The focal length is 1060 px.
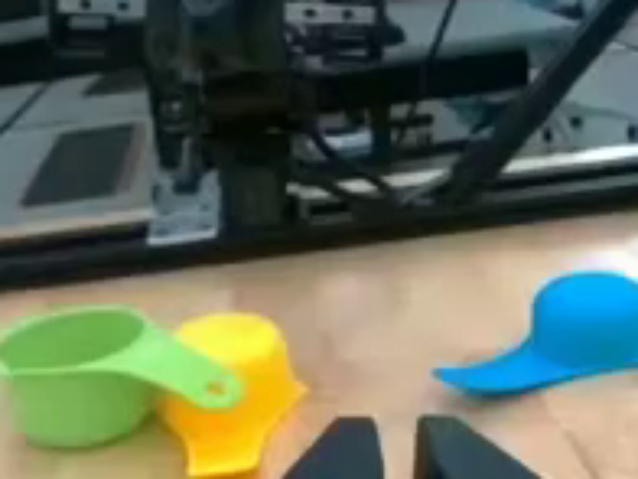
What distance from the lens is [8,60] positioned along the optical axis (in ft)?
3.762

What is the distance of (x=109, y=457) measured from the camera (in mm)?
509

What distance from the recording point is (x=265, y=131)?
0.749m

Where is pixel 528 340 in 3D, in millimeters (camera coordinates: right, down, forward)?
(111, 54, 562)

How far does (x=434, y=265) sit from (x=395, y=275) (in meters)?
0.031

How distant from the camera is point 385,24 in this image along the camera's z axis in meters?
0.590

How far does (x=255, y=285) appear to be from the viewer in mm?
717

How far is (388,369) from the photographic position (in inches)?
22.36

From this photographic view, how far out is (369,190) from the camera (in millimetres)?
816

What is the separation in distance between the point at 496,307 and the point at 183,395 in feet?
0.748

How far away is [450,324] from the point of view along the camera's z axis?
0.617m

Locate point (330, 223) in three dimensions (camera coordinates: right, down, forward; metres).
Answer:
(0.008, -0.011, 0.772)

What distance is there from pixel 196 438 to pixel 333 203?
351 mm

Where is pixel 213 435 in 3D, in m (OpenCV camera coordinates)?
(-0.049, 0.090, 0.479)

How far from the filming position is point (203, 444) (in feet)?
1.572

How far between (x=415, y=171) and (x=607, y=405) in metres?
0.395
